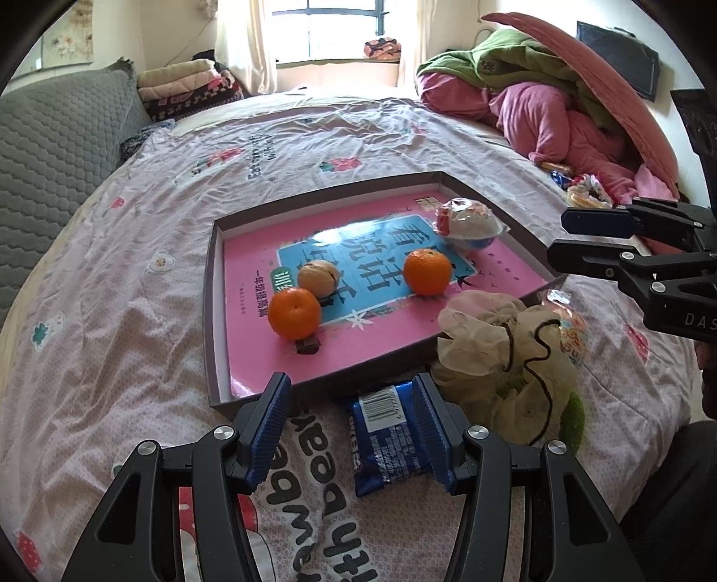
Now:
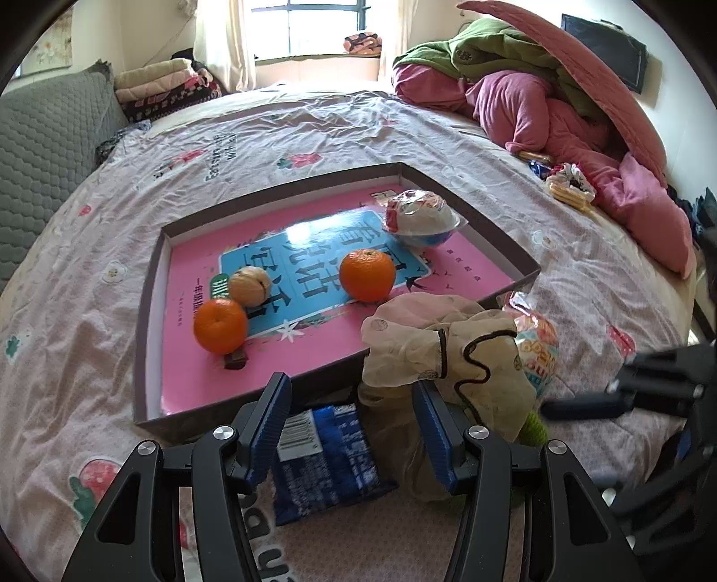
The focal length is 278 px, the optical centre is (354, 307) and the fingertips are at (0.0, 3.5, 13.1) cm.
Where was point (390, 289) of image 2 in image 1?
[446, 286]
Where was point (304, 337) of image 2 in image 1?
[373, 326]
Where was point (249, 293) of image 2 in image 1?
[321, 283]
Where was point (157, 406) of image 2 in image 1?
[228, 390]
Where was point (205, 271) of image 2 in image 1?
[264, 264]
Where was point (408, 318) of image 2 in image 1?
[475, 311]
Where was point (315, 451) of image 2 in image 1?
[399, 421]
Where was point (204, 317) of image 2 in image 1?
[281, 304]
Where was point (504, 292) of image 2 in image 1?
[541, 290]
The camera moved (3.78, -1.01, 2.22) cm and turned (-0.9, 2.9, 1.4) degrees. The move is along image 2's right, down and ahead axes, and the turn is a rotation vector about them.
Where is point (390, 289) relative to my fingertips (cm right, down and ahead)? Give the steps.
Same point in image 1: (446, 286)
Lens distortion: too large to triangulate
Depth by eye ≈ 19.3 cm
Right of the camera = (x - centre x) * depth / focal length = (390 - 354) * 19.3 / 278 = 2.5 cm
Down from the camera = (y - centre y) * depth / focal length = (289 - 307) * 19.3 / 278 = -1.2 cm
Offset = (right, down, depth) - fingertips = (2.5, -1.2, 19.3) - (0.0, 3.5, 13.1) = (2.5, -4.7, 6.2) cm
Between the fingers? no
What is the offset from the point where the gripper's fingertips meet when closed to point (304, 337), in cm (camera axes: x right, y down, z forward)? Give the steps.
Same point in image 1: (373, 326)
Lens distortion: small
With the camera's turn undone = (373, 326) rotated by (0.9, -2.9, -1.4) degrees = (359, 321)
Disparity in x = 359 - 304 = 55 px
Pixels from centre = 359 - 354 = 5 px
Depth = (focal length * move right - pixels from centre * move ahead) / disparity = (278 * 3.78 - 5 * 2.22) / 55 = (1050.84 - 11.1) / 55 = 1039.74 / 55 = 18.9 cm
Right of the camera = (x - centre x) * depth / focal length = (304 - 354) * 18.9 / 278 = -3.4 cm
Down from the camera = (y - centre y) * depth / focal length = (337 - 307) * 18.9 / 278 = 2.0 cm
Offset = (right, down, depth) - fingertips = (-3.4, 2.0, 18.9) - (0.0, 3.5, 13.1) = (-3.4, -1.5, 5.8) cm
Between the fingers? no
